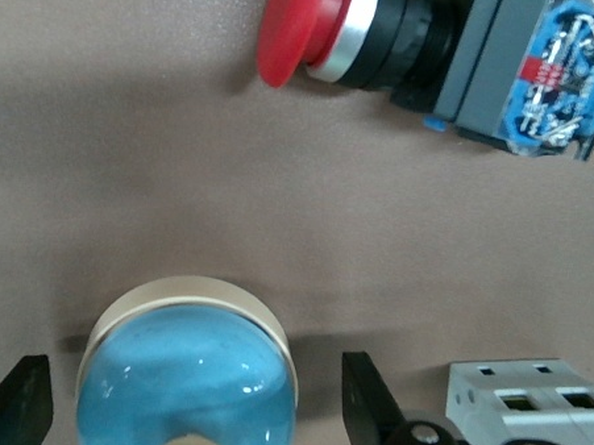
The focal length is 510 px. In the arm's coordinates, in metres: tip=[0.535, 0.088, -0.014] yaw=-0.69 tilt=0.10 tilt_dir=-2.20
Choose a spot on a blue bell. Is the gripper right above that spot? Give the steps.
Blue bell: at (189, 395)
Where the gripper would land: (195, 363)
Error right in the image ≈ 0.000 m
Error up in the image ≈ 0.017 m, after correcting for the viewing angle (in raw pixels, the point is below the landing spot)
Image right, in the arm's axes = (cos(yaw), sin(yaw)) = (cos(-0.69), sin(-0.69)) = (0.771, -0.637)
Image up, in the arm's axes = (-sin(yaw), cos(yaw)) = (0.637, 0.771)
Move = error right × image right + error up × image up = 0.000 × (0.771, -0.637) + 0.017 × (0.637, 0.771) = (0.011, 0.013) m
New position = tip + move = (0.535, 0.088) + (0.011, 0.013) = (0.546, 0.101) m
Length of the move = √(0.011² + 0.013²) = 0.017 m
Lined up (within 0.02 m)? 0.017 < 0.02, so yes
